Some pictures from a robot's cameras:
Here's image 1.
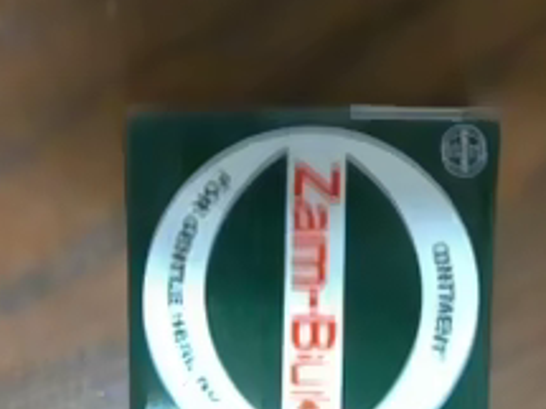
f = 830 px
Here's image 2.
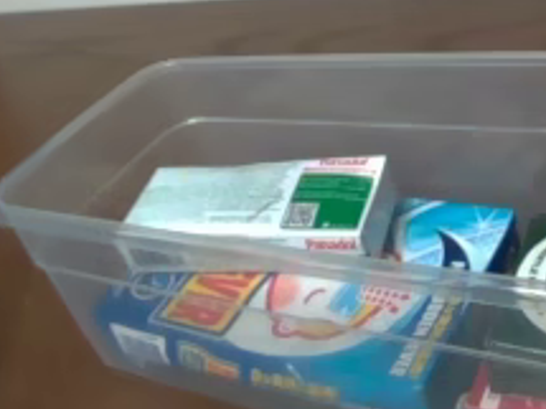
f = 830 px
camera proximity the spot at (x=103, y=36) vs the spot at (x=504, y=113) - the spot at (x=504, y=113)
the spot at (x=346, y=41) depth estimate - 0.626 m
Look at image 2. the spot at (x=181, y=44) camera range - 0.726 m
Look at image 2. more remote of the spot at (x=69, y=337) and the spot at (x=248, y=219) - the spot at (x=69, y=337)
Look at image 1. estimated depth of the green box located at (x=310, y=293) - 0.138 m
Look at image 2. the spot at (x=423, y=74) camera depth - 0.344 m
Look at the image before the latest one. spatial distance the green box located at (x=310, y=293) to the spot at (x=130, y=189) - 0.035 m
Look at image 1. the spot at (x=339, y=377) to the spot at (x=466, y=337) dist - 0.022 m
